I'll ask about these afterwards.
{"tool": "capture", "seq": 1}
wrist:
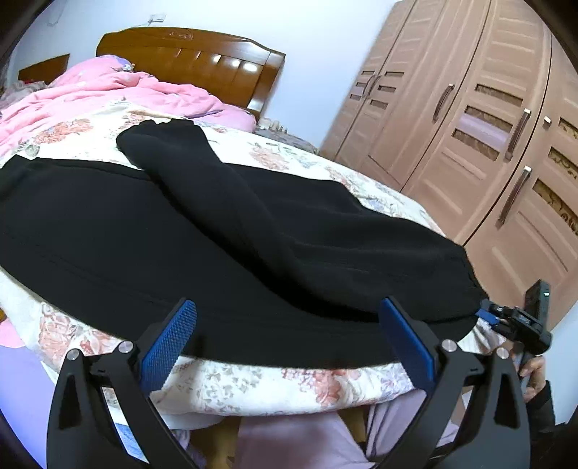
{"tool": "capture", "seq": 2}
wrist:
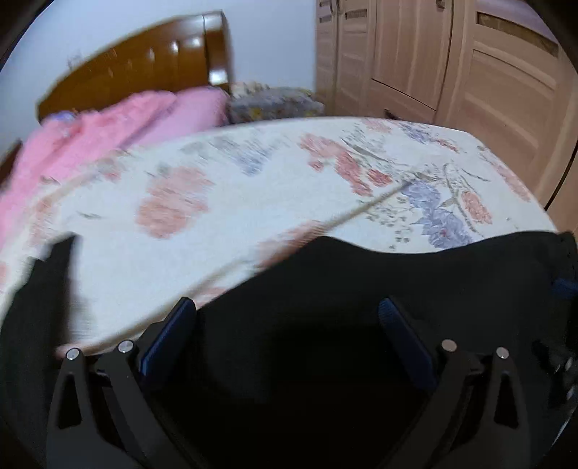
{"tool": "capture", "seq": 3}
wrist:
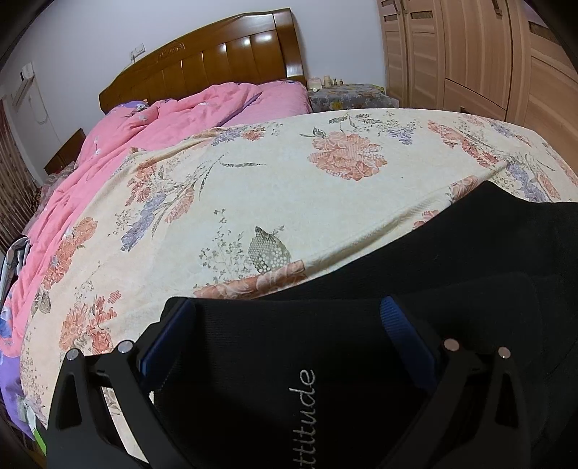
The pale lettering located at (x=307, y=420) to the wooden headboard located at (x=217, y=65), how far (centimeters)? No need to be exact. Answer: 168 cm or so.
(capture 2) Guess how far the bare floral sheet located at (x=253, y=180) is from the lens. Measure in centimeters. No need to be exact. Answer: The bare floral sheet located at (x=253, y=180) sits about 21 cm away.
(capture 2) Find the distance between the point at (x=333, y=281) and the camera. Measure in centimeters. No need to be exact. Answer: Roughly 12 cm.
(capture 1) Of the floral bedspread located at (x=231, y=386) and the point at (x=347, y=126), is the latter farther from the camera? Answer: Yes
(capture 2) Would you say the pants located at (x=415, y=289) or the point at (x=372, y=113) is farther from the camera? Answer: My answer is the point at (x=372, y=113).
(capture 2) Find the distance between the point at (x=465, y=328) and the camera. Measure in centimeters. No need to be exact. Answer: The depth is 9 cm.
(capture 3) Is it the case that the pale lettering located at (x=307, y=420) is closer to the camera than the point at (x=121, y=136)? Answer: Yes
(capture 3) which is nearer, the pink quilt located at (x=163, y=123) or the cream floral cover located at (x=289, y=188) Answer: Should be the cream floral cover.
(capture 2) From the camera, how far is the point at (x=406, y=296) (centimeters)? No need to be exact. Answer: 11 cm from the camera.
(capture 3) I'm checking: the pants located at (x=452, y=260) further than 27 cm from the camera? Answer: No
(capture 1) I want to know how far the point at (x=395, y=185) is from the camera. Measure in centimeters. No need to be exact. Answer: That's 90 cm.
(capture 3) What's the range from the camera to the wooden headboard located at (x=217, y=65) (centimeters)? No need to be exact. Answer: Estimated at 110 cm.
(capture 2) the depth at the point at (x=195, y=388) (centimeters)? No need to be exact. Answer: That's 9 cm.
